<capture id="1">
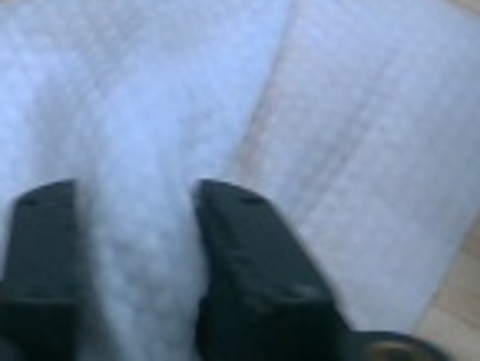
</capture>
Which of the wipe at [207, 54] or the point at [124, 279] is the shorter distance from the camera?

The point at [124, 279].

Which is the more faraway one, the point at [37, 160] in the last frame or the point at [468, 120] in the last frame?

The point at [468, 120] in the last frame.

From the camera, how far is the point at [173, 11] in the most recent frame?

131 millimetres.

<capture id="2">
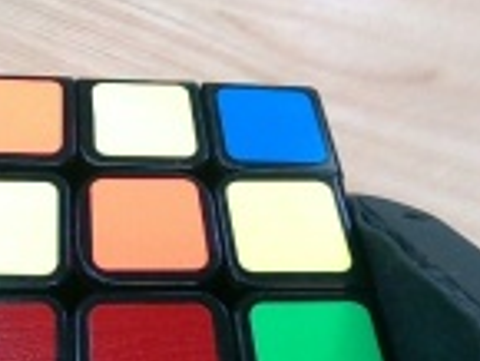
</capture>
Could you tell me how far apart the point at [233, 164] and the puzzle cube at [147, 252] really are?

19 millimetres.

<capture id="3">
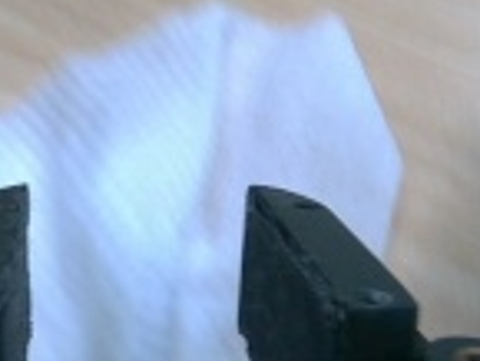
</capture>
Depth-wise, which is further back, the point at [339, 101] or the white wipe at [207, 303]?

The point at [339, 101].

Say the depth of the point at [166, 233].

158 millimetres.

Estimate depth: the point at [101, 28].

188 millimetres.

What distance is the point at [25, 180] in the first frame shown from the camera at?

103 millimetres.

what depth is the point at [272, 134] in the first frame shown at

120 millimetres.

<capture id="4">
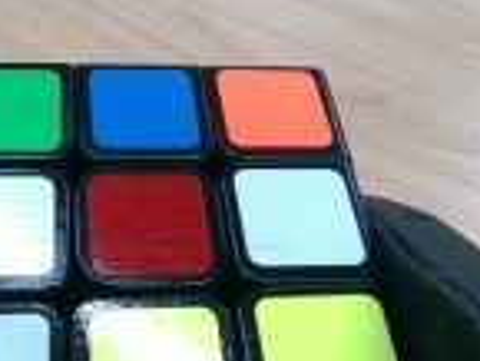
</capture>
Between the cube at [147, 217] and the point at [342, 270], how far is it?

23 millimetres.

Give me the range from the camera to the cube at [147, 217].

84 millimetres.

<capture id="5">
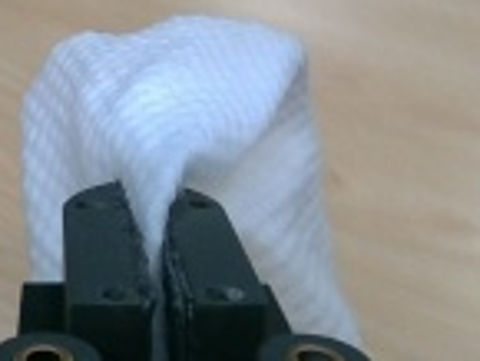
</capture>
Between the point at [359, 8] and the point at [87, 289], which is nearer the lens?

The point at [87, 289].

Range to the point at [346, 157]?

306 millimetres.

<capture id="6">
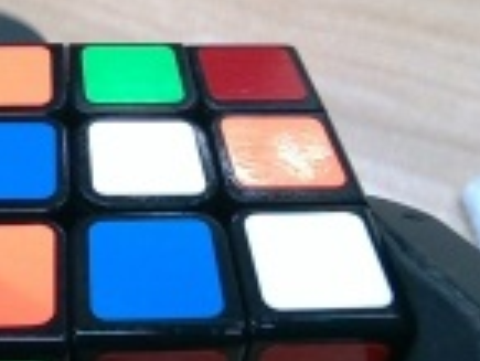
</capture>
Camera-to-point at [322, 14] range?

257 millimetres.

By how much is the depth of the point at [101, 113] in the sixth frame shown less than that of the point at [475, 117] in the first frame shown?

49 millimetres.

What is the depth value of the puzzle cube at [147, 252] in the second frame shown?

87 millimetres.

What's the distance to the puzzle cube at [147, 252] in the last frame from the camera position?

80 millimetres.

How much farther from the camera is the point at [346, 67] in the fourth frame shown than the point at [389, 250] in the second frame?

230 millimetres.

